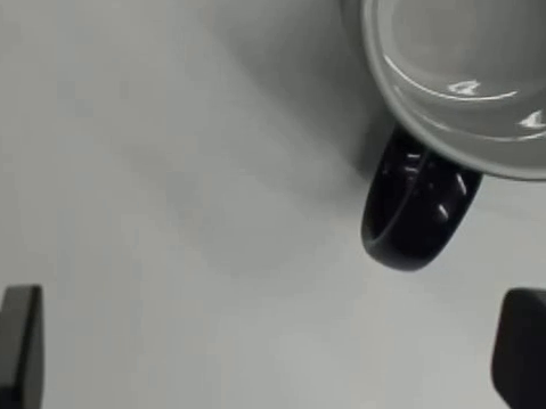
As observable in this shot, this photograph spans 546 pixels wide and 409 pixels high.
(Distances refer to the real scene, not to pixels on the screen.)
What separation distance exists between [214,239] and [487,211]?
0.099 meters

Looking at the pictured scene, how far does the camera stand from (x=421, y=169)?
0.854 feet

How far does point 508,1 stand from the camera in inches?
11.79

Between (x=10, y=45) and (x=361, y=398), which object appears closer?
(x=10, y=45)

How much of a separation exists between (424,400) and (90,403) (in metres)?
0.135

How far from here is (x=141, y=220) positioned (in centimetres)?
32.7

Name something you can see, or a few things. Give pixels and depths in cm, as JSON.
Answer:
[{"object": "black handle", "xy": [417, 205], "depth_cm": 25.5}]

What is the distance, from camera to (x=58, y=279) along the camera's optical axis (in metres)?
0.335

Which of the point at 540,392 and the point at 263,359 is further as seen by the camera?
the point at 263,359

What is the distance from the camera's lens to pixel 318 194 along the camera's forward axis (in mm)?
322

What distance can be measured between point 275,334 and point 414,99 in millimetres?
110

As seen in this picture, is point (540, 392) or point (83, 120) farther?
point (83, 120)

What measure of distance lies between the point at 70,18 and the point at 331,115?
103 millimetres

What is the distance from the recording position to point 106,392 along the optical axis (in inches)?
13.67

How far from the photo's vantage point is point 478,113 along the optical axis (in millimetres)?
295

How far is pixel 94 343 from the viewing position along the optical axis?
0.342m

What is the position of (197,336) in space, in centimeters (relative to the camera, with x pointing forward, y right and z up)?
(33.9, -3.1, -5.4)

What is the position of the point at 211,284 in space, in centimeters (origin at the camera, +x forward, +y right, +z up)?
(33.3, -2.5, -3.2)
